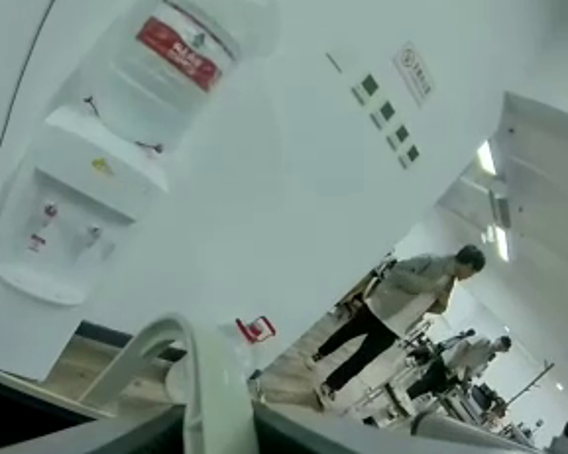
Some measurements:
1. Camera-to-pixel 254,254 range? Reply in plain English.
Pixel 254,254 sits about 113.4 cm away.
2. what is distance of pixel 227,219 to the camera
Reply in plain English.
Roughly 100.3 cm.
3. Check whether pixel 126,315 lies at a greater depth than pixel 307,392.
No.
4. Check which of pixel 280,397 and pixel 160,270 is farther from the camera. Reply in plain English.
It's pixel 280,397.
